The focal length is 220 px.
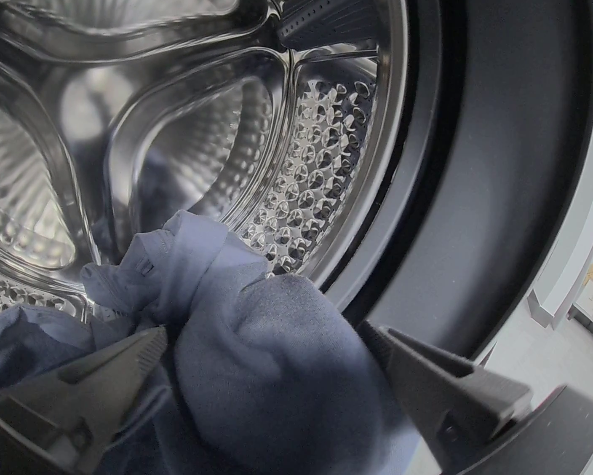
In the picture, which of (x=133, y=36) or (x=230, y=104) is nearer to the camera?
(x=133, y=36)

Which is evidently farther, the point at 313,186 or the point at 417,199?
the point at 313,186

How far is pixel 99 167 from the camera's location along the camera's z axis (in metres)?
0.17

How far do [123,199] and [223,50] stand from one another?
211 millimetres

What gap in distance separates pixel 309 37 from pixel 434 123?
0.19m

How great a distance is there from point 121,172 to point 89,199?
52 millimetres

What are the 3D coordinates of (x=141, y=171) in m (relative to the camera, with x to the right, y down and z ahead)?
(-0.174, -0.074, 0.202)

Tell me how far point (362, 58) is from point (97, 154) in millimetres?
293

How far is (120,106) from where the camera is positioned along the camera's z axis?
6.03 inches

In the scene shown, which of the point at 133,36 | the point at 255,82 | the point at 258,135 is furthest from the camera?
the point at 258,135

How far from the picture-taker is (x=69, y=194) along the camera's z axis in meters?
0.16

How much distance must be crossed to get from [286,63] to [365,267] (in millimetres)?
282

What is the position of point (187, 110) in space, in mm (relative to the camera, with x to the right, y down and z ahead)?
(-120, -144, 203)

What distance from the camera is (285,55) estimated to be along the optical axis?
0.763ft

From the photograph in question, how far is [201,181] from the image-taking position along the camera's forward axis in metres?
0.27

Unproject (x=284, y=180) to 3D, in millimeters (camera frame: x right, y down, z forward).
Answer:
(-16, -77, 292)

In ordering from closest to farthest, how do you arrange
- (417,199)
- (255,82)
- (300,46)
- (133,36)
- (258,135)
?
(417,199) → (133,36) → (300,46) → (255,82) → (258,135)

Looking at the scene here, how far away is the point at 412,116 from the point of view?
80mm

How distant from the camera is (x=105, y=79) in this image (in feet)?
0.42

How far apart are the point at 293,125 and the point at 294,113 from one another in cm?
1.6

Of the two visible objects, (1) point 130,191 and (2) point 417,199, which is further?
(1) point 130,191

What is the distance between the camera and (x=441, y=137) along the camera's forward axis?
0.08m

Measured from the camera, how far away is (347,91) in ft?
0.67
